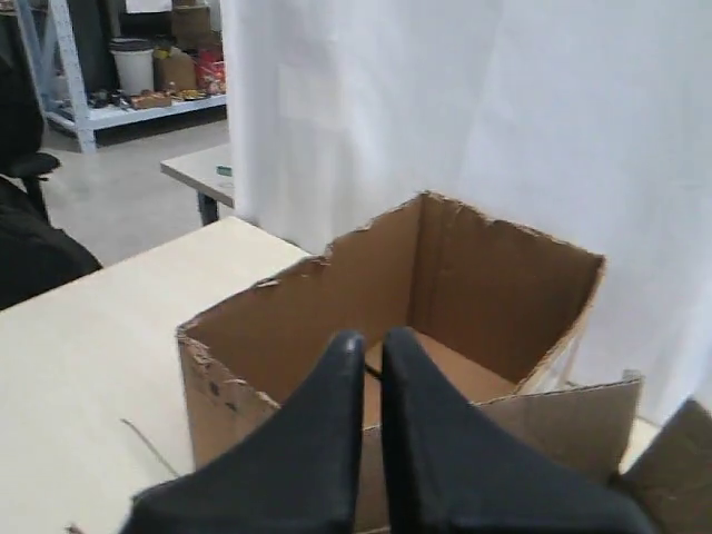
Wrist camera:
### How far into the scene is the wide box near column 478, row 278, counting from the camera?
About 0.632 m from the camera.

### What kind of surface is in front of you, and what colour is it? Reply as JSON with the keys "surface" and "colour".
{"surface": "table", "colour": "cream"}

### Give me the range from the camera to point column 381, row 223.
The depth is 0.600 m.

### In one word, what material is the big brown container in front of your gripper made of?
Cardboard

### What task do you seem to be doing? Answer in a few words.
Reaching toward an open box

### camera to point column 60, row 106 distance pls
3.558 m, roughly.

